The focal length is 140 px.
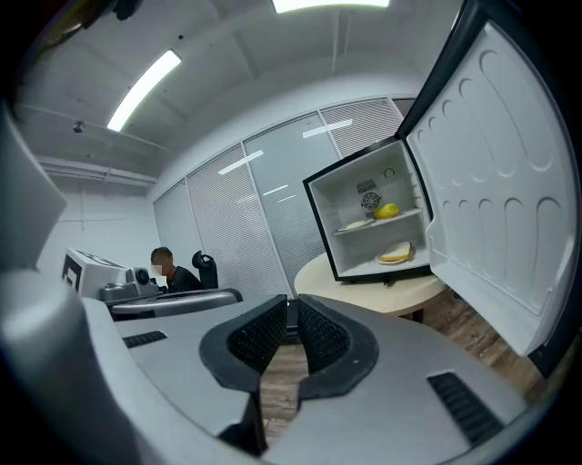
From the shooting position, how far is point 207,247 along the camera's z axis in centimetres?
184.7

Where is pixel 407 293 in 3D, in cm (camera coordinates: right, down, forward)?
(35.9, 20.1, 32.6)

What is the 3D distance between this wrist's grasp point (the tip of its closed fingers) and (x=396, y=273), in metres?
0.486

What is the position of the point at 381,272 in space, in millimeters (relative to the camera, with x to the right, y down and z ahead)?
(325, 159, 433)

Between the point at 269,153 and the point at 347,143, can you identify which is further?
the point at 269,153

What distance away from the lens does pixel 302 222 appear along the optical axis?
5.209 feet

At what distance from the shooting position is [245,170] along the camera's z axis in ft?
5.525

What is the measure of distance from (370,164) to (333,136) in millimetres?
1327

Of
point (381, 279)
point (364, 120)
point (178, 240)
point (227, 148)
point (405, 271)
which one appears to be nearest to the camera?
point (405, 271)

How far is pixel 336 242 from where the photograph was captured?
57.7 cm

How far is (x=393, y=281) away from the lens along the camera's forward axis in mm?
414

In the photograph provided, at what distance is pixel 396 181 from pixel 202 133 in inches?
107.69

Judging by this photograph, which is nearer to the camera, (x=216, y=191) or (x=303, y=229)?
(x=303, y=229)

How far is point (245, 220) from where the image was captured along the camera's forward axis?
67.55 inches

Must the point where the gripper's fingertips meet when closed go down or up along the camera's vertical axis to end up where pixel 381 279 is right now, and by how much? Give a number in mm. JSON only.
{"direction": "down", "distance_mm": 134}

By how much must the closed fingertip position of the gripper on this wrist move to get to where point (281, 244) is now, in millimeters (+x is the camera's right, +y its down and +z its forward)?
(-120, 136, 1542)

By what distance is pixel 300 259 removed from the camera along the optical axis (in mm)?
1615

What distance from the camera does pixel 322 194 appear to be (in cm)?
59.6

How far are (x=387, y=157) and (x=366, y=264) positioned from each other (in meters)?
0.441

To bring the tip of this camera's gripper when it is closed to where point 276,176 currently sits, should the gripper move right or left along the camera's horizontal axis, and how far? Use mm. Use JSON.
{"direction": "left", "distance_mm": 177}

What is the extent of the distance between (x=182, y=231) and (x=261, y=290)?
64.13 inches

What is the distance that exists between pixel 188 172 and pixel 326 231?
96.06 inches

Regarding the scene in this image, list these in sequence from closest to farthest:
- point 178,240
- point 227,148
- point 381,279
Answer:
point 381,279, point 227,148, point 178,240

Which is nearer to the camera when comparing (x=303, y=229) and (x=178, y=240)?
(x=303, y=229)

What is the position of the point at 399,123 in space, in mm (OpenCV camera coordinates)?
(1430, -1401, 1260)

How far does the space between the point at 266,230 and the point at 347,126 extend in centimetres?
167.2

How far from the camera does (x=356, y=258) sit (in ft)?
2.032
